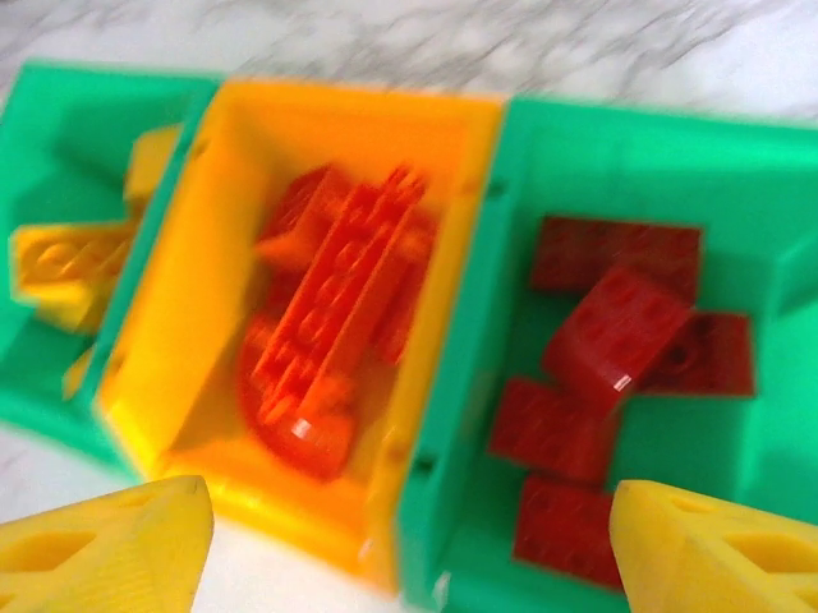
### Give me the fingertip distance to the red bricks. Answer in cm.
11.2

